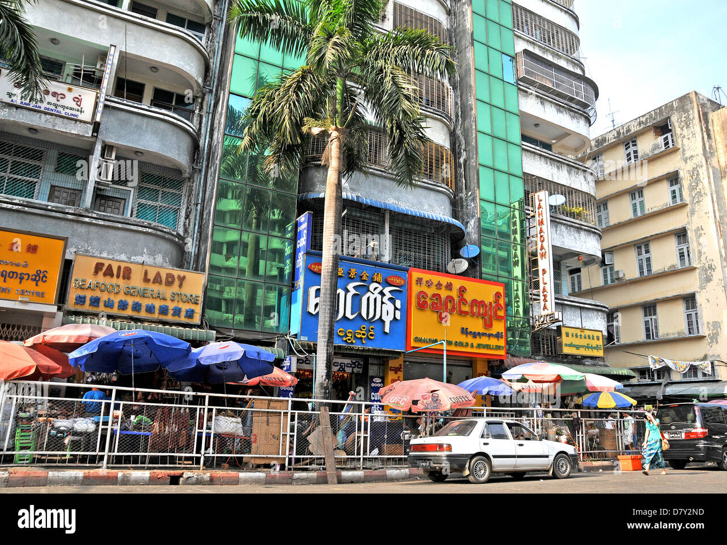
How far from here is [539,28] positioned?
32.5 metres

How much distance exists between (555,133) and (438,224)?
12.3m

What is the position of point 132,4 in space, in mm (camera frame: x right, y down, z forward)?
(-8541, -9912, 20492)

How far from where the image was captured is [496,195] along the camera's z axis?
2673cm

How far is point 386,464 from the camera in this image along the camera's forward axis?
13.9 meters

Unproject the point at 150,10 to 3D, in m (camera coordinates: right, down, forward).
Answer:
(-8.03, -9.91, 20.93)

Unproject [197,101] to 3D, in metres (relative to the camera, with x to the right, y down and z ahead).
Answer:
(-6.31, -6.51, 21.11)

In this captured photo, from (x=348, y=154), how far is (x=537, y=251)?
39.6ft

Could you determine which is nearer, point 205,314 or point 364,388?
point 205,314

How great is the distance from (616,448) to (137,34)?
21216mm

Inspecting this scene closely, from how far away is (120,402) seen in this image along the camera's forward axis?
1099 cm

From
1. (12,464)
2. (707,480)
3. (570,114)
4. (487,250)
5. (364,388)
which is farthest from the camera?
(570,114)

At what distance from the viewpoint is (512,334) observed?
2520cm

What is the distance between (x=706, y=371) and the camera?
3153 centimetres

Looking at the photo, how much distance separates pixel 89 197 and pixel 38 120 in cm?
270

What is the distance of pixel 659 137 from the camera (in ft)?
124

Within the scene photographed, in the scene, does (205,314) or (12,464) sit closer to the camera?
(12,464)

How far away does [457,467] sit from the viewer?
12.3 meters

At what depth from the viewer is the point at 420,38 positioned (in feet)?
54.2

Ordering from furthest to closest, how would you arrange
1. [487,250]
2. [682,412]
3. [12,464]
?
[487,250], [682,412], [12,464]

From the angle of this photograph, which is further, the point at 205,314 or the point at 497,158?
the point at 497,158

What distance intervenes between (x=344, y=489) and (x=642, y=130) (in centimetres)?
3662

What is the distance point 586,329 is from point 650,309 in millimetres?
11217
